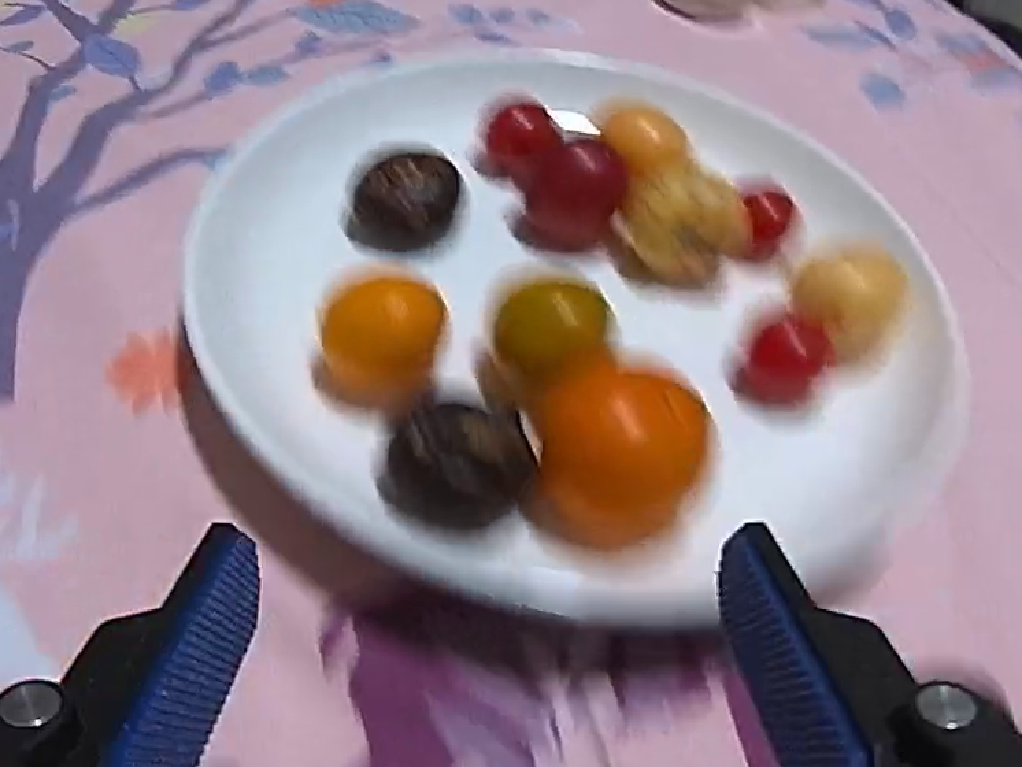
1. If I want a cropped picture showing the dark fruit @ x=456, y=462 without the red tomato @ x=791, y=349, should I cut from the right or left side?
Right
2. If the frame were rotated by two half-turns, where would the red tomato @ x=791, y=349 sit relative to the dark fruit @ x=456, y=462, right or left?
Right
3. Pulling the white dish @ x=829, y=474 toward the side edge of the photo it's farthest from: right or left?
Left
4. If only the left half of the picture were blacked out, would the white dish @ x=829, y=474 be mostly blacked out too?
No
